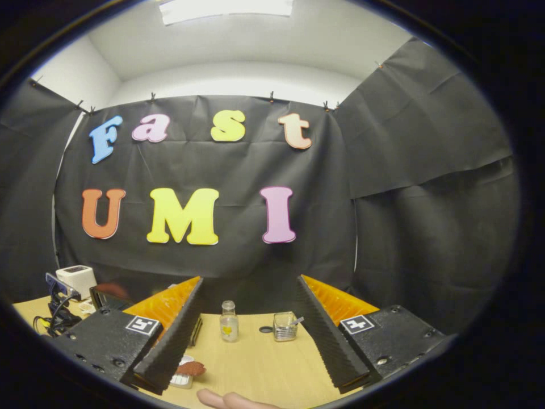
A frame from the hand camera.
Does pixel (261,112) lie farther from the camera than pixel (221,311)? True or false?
True
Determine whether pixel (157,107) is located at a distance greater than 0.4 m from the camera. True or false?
True
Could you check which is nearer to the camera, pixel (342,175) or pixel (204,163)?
Pixel (204,163)
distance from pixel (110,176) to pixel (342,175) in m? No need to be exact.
1.28 m
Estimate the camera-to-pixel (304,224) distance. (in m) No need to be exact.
0.90 m
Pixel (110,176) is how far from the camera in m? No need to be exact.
0.68 m
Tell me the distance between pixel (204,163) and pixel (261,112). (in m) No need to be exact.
0.54 m
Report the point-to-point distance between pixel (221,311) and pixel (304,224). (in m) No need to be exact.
0.63 m
